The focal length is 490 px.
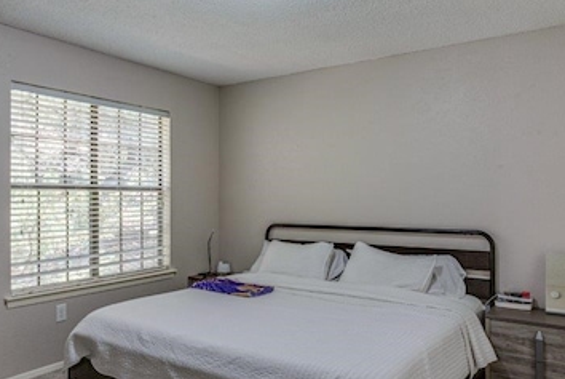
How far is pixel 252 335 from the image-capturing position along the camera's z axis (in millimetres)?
2498

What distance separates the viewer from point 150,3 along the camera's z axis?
294 cm

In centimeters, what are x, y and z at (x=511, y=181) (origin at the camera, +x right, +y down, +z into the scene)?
(164, -6, 368)

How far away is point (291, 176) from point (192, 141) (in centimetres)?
105

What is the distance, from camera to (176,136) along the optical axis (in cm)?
462

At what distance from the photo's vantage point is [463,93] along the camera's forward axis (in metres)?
3.85

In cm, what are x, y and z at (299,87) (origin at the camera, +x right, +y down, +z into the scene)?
(15, -97, 467)

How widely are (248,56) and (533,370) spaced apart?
9.96 feet

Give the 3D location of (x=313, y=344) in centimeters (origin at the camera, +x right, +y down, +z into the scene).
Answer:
(14, 74, 236)

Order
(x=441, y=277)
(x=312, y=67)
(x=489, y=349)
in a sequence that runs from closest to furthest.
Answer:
(x=489, y=349)
(x=441, y=277)
(x=312, y=67)

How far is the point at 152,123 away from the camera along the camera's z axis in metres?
4.40

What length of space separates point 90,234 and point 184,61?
1664 millimetres

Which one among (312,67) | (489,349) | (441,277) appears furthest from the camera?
(312,67)

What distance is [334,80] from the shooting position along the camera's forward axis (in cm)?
446

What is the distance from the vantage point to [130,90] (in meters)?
4.13

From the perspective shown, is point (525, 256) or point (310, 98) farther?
point (310, 98)

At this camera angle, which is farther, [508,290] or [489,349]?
[508,290]

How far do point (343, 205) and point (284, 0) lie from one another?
2011 millimetres

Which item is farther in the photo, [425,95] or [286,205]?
[286,205]

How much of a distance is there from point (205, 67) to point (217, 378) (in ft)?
9.70

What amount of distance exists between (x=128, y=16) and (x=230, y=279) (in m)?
2.14

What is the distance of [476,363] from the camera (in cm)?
295

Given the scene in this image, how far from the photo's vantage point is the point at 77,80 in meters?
3.69
